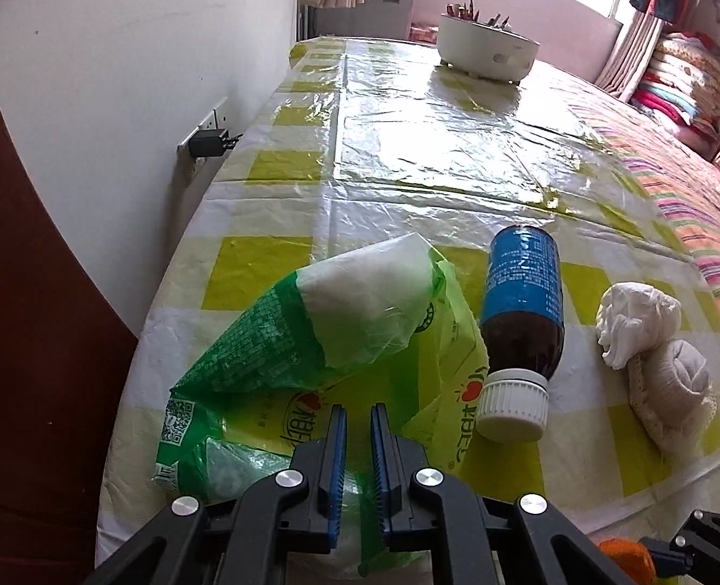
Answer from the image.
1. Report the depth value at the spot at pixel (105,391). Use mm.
140 mm
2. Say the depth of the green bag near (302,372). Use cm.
11 cm
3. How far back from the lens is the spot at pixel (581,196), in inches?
11 in
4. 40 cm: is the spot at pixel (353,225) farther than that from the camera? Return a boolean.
false
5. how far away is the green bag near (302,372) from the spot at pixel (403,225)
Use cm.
13 cm
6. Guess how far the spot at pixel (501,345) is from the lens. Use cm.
13 cm
